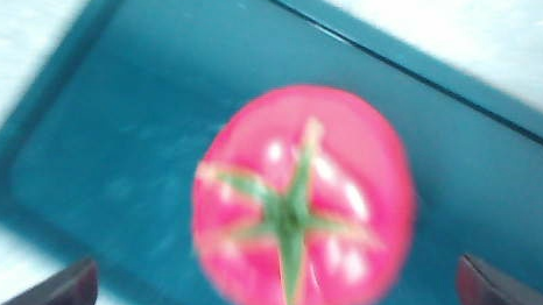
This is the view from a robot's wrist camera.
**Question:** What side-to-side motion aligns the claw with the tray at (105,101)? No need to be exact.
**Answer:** 8 cm to the left

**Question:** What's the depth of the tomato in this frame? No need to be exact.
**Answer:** 15 cm

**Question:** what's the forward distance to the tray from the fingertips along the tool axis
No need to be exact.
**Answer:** 12 cm

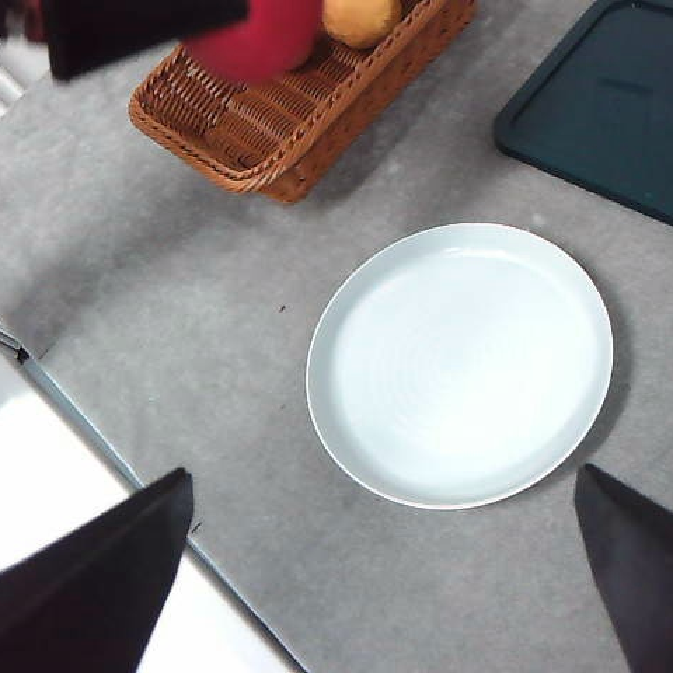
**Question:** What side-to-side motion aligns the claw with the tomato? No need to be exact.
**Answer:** 5 cm to the left

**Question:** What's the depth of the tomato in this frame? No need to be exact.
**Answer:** 27 cm

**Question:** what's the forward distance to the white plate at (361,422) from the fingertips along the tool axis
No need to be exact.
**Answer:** 24 cm

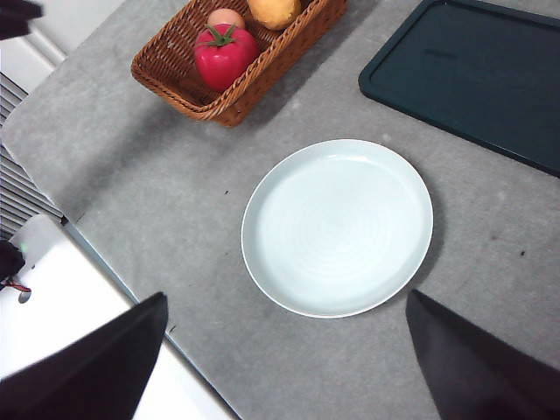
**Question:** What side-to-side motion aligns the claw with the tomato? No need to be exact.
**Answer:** 7 cm to the left

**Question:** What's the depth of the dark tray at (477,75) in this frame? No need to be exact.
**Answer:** 41 cm

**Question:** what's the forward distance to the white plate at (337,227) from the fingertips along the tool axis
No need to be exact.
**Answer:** 25 cm

